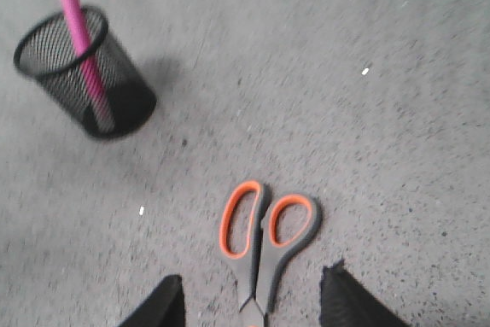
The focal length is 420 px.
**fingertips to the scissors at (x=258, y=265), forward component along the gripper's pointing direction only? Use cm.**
About 16.5 cm.

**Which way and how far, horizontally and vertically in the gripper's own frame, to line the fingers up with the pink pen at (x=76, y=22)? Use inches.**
The alignment correction needed for the pink pen at (x=76, y=22) in the tool frame is 5.5 in left and 3.0 in up.

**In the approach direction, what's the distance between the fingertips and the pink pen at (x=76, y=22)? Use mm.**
The pink pen at (x=76, y=22) is 266 mm ahead.

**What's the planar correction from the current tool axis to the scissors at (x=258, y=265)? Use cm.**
It's 0.4 cm right and 8.8 cm down in the gripper's frame.

